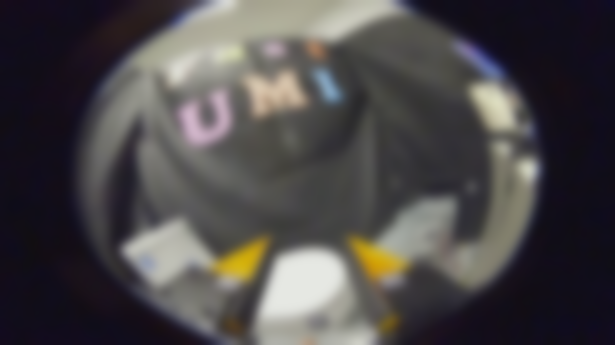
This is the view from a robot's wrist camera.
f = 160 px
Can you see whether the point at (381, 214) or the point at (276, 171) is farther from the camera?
The point at (381, 214)

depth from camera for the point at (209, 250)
Approx. 605 millimetres

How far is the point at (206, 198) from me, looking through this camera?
Approx. 627 millimetres

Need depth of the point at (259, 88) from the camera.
Approx. 687 millimetres

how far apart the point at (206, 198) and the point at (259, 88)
Approx. 703 millimetres

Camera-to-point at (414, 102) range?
Approx. 802 millimetres

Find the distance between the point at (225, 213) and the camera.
Approx. 659 millimetres

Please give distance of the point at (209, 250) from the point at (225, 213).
Approx. 262 millimetres

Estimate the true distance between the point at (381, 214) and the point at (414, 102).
Approx. 955 millimetres

